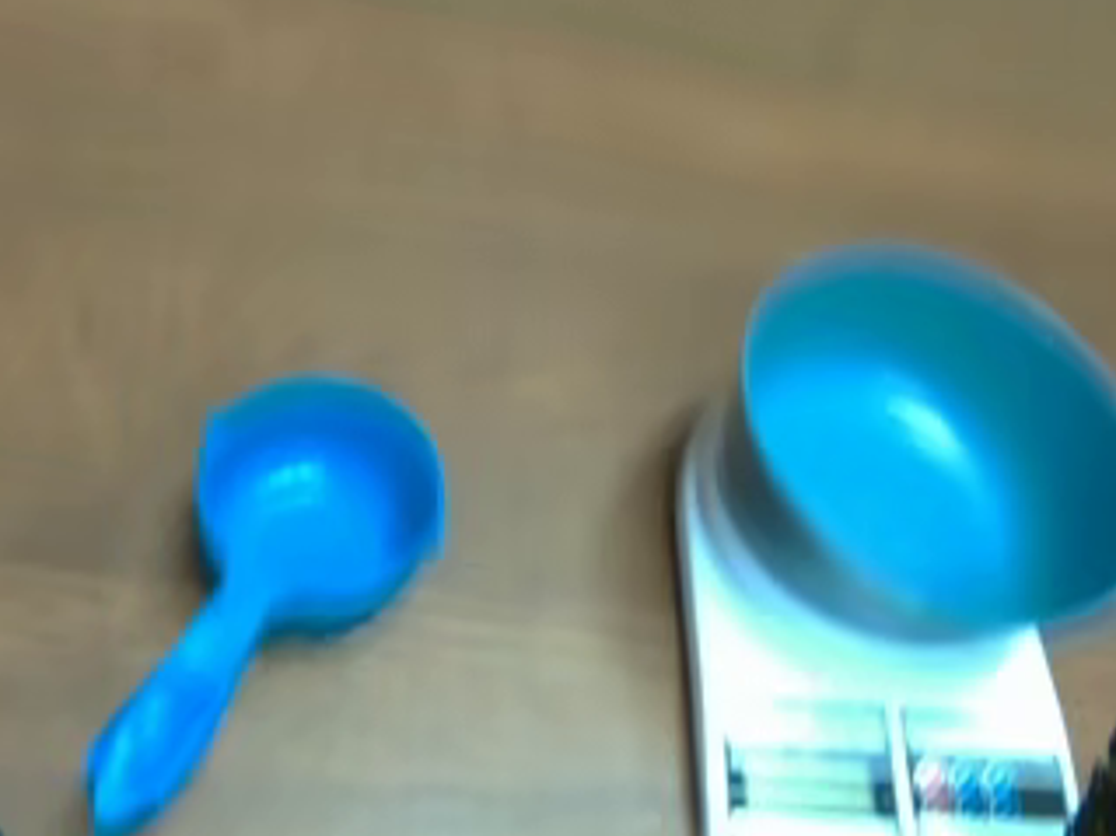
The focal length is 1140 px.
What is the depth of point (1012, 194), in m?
0.710
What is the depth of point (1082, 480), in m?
0.456
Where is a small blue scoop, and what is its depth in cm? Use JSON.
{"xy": [320, 498], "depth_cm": 44.4}
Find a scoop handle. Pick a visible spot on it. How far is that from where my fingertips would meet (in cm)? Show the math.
Where the fingertips would meet: pixel (543, 810), depth: about 9.5 cm
Scoop handle: pixel (155, 739), depth: about 33.9 cm
Ahead = object depth - fingertip depth = 33.9 - 9.5 = 24.4 cm
Right of the fingertips: about -11.8 cm
Down from the fingertips: about 6.5 cm
Total distance = sqrt(ahead^2 + right^2 + down^2) = sqrt(24.4^2 + (-11.8)^2 + 6.5^2) = 27.9 cm
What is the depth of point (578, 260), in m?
0.575
